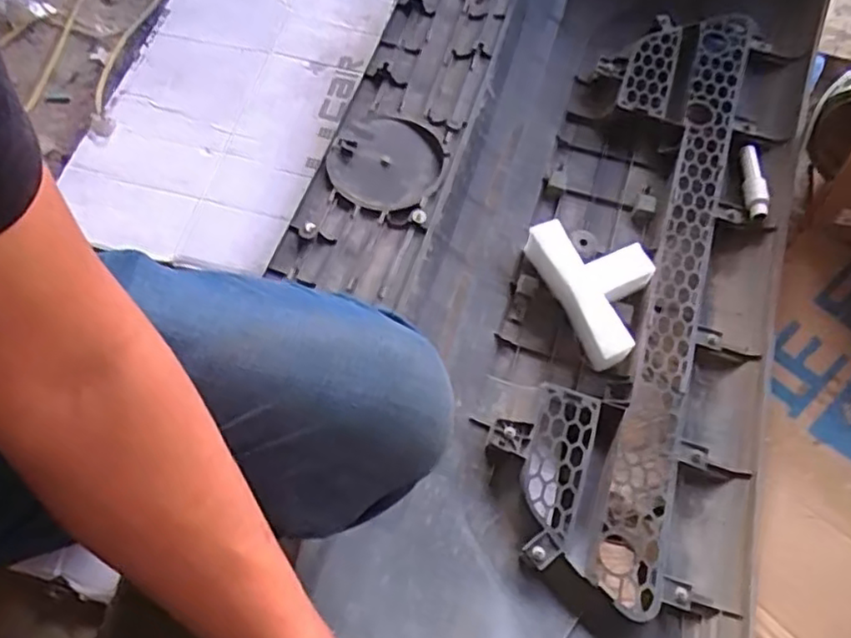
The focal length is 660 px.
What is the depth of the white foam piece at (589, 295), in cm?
76.5
